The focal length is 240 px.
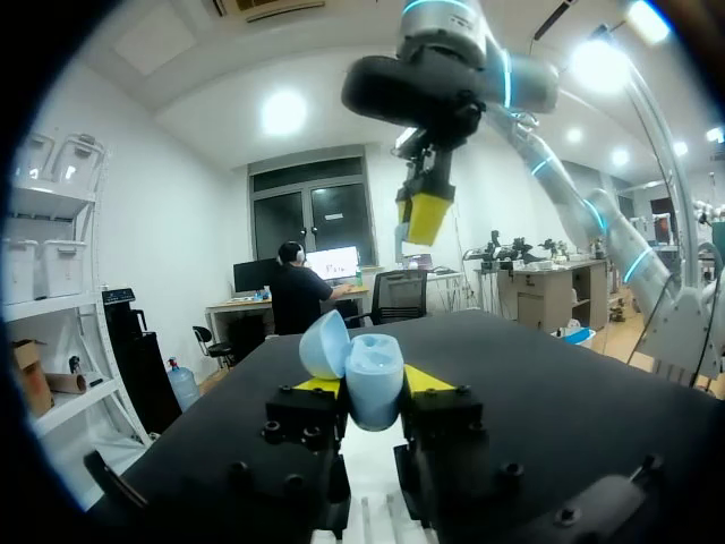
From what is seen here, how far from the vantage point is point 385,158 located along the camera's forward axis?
276.1 centimetres

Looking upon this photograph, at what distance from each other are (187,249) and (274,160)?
165.1 centimetres

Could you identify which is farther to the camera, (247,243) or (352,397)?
(247,243)

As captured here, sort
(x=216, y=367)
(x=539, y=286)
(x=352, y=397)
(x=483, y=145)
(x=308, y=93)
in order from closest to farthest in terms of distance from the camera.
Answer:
1. (x=352, y=397)
2. (x=539, y=286)
3. (x=308, y=93)
4. (x=216, y=367)
5. (x=483, y=145)

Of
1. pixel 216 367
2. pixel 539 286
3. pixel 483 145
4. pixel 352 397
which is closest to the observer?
pixel 352 397

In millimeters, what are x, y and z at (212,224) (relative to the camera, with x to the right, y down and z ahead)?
(-1839, -597, 2230)

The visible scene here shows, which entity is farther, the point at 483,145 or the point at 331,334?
the point at 483,145

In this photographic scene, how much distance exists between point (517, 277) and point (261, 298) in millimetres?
2303

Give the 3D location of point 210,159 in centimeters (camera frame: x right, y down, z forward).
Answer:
(-195.6, -141.4, 210.3)

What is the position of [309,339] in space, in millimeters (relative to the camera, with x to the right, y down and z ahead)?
(-27, 26, 95)

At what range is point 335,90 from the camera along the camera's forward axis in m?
1.65

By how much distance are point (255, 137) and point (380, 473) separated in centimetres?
291.1

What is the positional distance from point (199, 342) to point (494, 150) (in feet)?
13.42

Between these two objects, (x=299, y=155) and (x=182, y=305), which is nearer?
(x=182, y=305)

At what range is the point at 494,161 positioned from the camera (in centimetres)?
271.3

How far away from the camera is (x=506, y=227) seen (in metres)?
2.75

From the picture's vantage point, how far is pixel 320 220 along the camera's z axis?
2.88m

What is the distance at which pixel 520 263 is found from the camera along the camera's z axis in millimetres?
1752

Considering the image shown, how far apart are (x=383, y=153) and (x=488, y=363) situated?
2.97m

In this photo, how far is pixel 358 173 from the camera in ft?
9.29

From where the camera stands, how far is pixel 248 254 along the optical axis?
107.97 inches

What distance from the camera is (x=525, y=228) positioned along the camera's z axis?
8.962ft

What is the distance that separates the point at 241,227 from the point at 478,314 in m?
2.96
